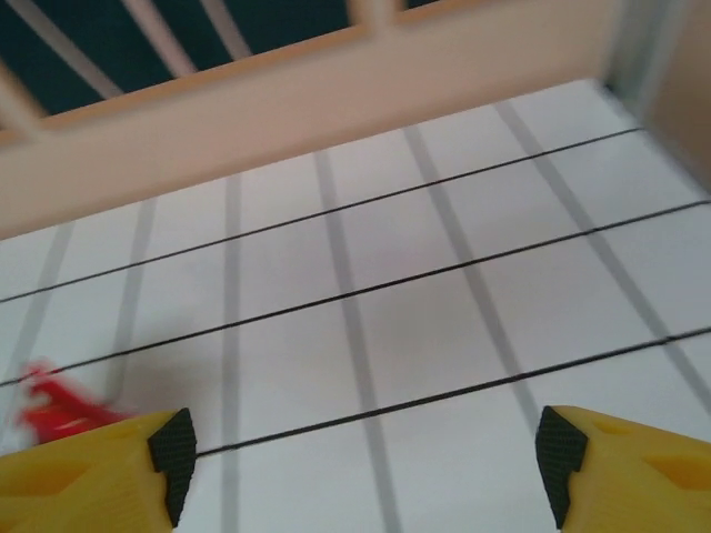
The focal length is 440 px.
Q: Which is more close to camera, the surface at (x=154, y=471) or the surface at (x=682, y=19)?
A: the surface at (x=154, y=471)
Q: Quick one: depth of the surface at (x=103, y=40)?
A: about 37.4 cm
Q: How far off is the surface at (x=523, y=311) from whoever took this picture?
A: about 31.8 cm
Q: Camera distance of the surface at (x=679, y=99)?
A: about 42.0 cm
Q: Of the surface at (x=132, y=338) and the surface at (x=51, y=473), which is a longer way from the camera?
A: the surface at (x=132, y=338)
